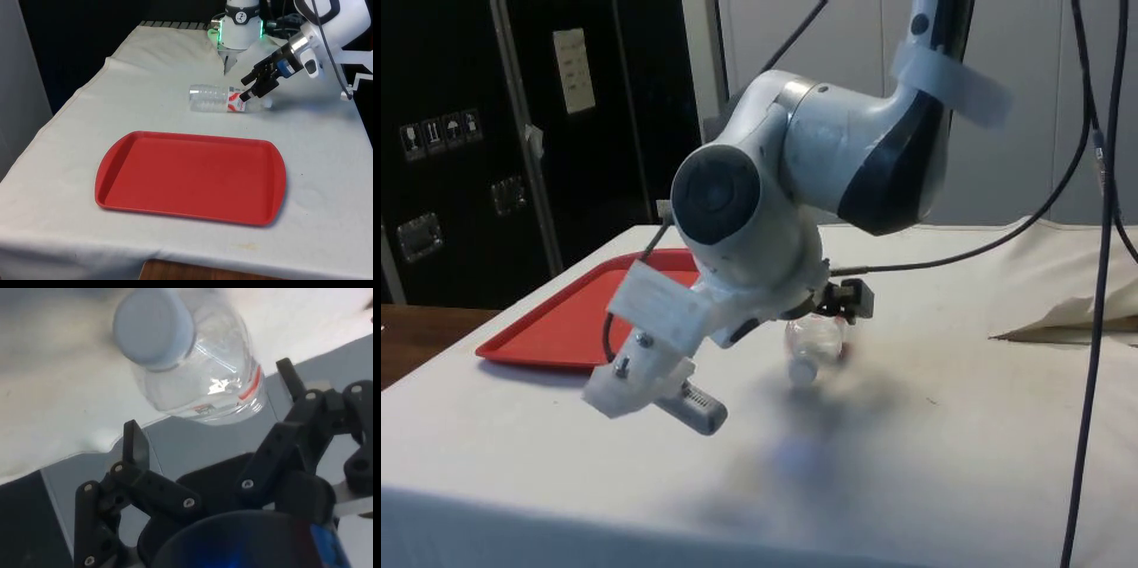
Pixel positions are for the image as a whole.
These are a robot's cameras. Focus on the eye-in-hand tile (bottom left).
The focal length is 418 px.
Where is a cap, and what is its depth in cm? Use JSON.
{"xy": [154, 324], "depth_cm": 17.0}
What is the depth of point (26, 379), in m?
0.26
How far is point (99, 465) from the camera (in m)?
1.36
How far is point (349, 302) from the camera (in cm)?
36.9
